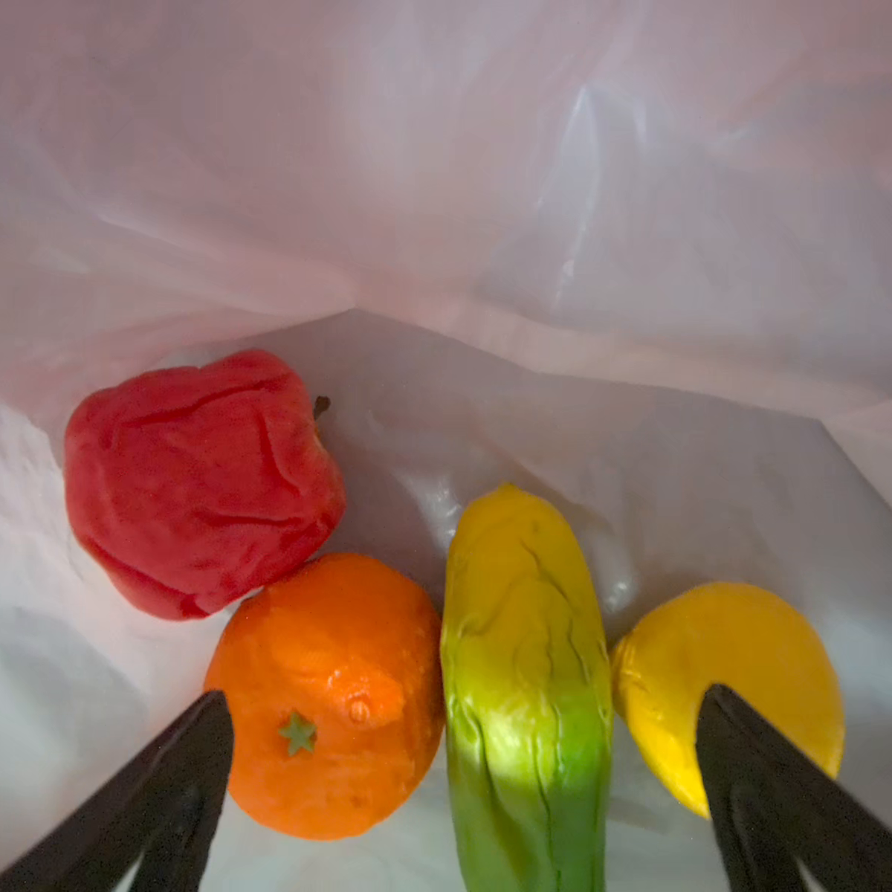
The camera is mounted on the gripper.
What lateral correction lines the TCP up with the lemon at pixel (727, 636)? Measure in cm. Approximately 6.7 cm to the right.
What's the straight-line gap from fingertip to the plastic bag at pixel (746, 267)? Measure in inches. The gap is 6.0 in.
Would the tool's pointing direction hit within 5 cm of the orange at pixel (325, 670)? yes
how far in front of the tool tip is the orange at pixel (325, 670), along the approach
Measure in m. 0.023 m.
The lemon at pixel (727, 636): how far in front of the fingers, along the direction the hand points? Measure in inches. Approx. 1.2 in.
